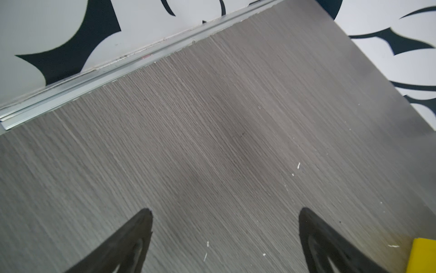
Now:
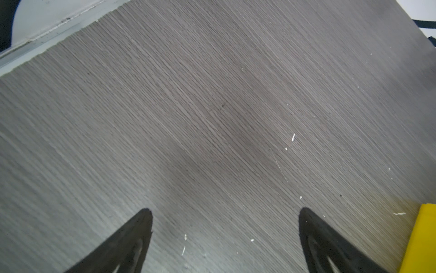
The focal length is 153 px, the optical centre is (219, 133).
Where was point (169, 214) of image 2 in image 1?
[196, 221]
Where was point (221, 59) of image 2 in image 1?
[242, 97]
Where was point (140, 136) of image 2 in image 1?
[178, 151]
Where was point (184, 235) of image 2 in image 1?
[207, 242]
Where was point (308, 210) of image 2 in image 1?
on the gripper
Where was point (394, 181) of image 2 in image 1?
[386, 215]
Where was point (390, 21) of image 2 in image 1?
[372, 81]
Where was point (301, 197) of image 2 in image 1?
hidden
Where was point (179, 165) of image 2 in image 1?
[207, 179]
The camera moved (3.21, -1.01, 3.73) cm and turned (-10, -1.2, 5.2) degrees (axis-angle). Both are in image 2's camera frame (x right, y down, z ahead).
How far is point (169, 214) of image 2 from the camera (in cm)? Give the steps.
Same point in image 1: (196, 221)
Lens distortion: small, but non-square pixels can throw off triangulation
Estimated depth ≈ 14.3 cm
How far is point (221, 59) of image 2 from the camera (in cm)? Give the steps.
Same point in image 1: (242, 97)
Lens distortion: small, but non-square pixels can throw off triangulation
Estimated depth ≈ 18.7 cm
